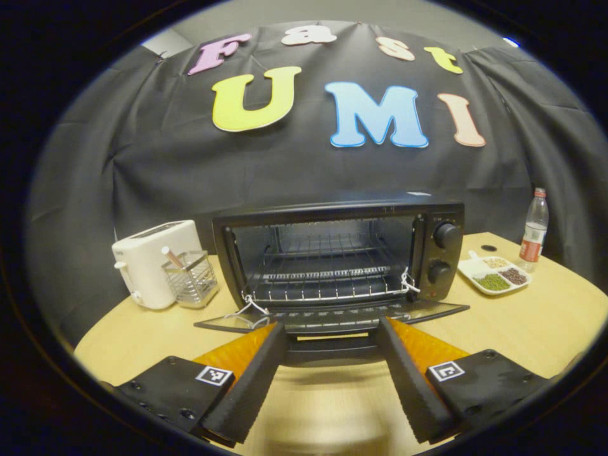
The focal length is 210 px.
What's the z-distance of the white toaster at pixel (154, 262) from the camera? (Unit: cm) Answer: It's roughly 34.6 cm from the lens.
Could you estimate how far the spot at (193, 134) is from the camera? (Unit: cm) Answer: Approximately 60.2 cm.
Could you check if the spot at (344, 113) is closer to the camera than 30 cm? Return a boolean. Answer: False
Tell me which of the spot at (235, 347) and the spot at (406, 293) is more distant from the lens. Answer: The spot at (406, 293) is the more distant one.
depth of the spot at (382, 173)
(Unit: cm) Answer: I'd say 61.8 cm.
